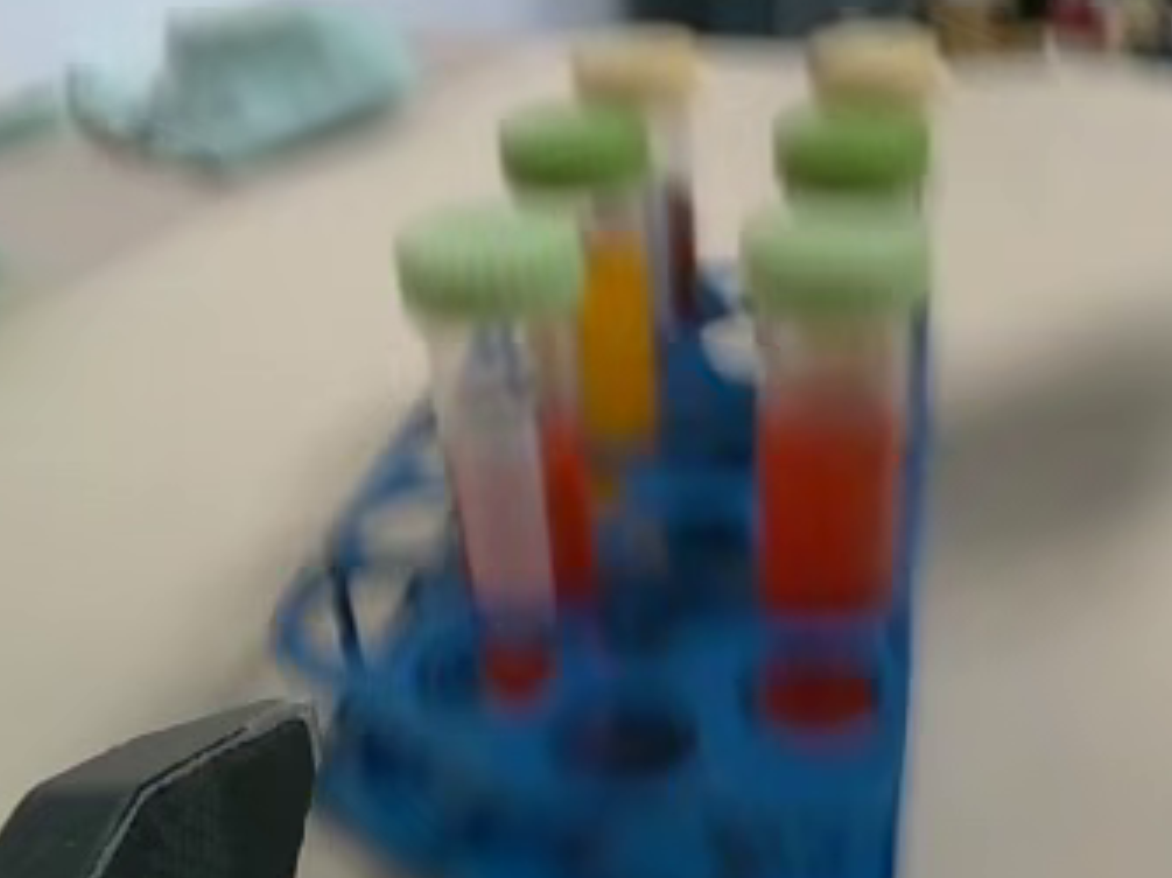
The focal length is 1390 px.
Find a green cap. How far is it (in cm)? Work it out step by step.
Pixel: (470, 264)
Opposite edges: (397, 264), (582, 264)
Size in the image = 582 - 397 = 185 px
True size ≈ 3.3 cm
Distance = focal length · true size / size in the image = 1390 · 3.3 / 185 = 24.8 cm
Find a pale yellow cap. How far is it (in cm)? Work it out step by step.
Pixel: (634, 64)
Opposite edges: (572, 66), (697, 66)
Size in the image = 697 - 572 = 125 px
True size ≈ 3.3 cm
Distance = focal length · true size / size in the image = 1390 · 3.3 / 125 = 36.7 cm
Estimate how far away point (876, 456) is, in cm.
25.6
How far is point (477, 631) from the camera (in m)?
0.279
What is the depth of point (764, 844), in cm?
23.6
